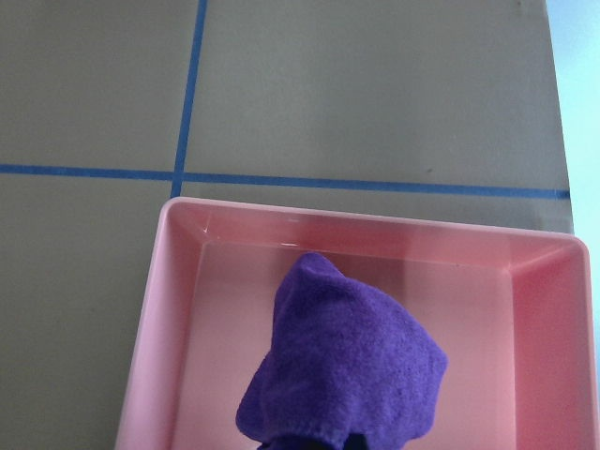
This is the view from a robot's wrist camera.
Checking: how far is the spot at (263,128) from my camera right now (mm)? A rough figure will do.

461 millimeters

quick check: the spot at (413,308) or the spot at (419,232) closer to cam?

the spot at (419,232)

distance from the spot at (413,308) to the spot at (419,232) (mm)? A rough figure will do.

97 millimeters

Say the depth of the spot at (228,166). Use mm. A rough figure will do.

450 millimeters

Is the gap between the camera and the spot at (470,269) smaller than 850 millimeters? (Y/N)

Y

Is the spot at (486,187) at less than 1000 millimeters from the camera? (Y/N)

Y

